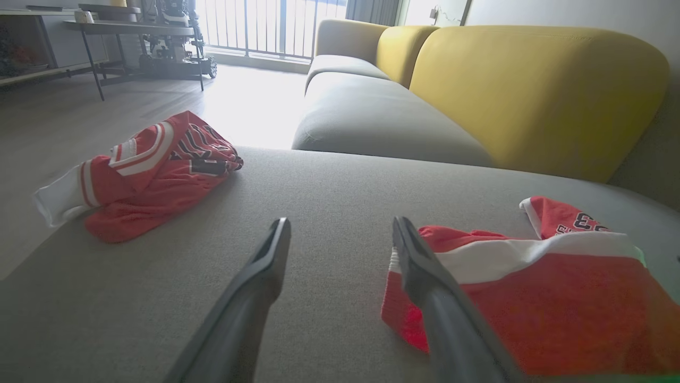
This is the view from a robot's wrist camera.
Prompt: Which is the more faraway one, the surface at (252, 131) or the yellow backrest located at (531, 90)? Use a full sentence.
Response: Given the surface at (252, 131) and the yellow backrest located at (531, 90), the farther one from the lens is the surface at (252, 131).

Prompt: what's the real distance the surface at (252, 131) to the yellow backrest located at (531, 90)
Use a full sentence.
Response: Measured point to point, the surface at (252, 131) and the yellow backrest located at (531, 90) are 1.34 m apart.

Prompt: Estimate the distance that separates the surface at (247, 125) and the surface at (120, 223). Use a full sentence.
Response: Going straight from the surface at (247, 125) to the surface at (120, 223) covers 1.43 m.

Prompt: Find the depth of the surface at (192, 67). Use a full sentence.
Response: Looking through the camera, the surface at (192, 67) is about 2.34 m away.

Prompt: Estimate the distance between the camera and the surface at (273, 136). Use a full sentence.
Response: The scene depth at the surface at (273, 136) is 1.50 m.

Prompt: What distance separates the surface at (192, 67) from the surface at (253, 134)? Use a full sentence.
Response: Between the surface at (192, 67) and the surface at (253, 134), the distance is 1.43 m.

